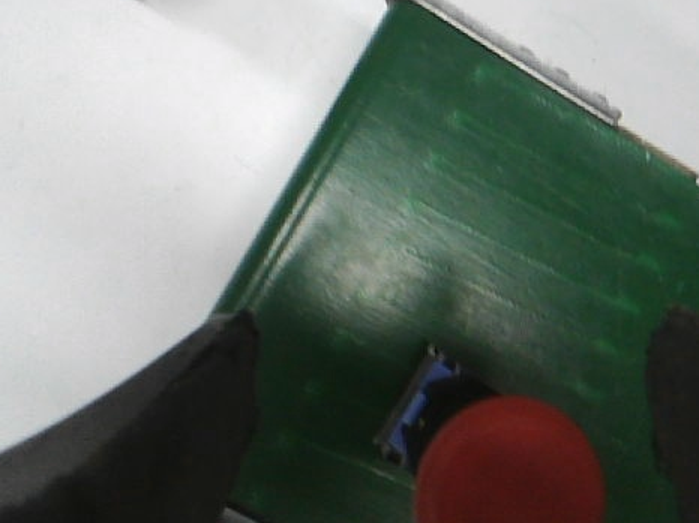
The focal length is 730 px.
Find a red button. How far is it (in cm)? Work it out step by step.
Location: (510, 489)
Endpoints: (417, 491), (603, 491)
Apparent span = 603 - 417 = 186 px
Physical span ~ 4.1 cm
Depth = focal length * physical span / apparent span = 730 * 4.1 / 186 = 16.1 cm
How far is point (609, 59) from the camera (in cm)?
31.2
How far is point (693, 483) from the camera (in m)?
0.105
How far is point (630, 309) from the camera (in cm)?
23.2
